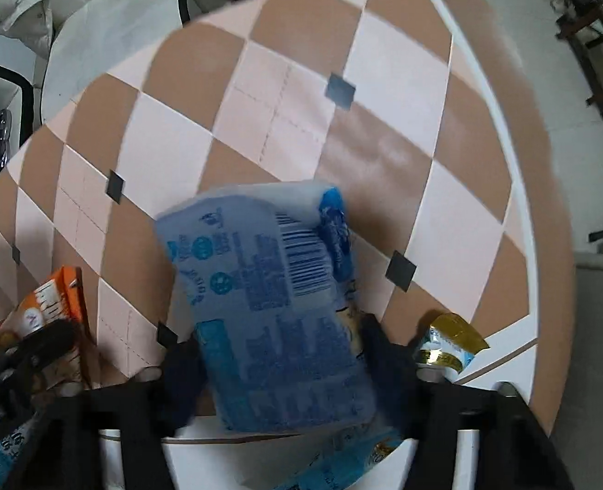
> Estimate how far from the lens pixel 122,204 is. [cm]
I'd estimate 11.9 cm.
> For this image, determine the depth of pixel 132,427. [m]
The camera is 0.051 m from pixel 132,427.
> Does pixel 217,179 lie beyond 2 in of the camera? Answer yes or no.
yes
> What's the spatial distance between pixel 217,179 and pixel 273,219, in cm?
About 4.5 cm.
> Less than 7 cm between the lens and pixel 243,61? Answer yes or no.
no
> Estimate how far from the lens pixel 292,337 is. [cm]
Around 8.9 cm.
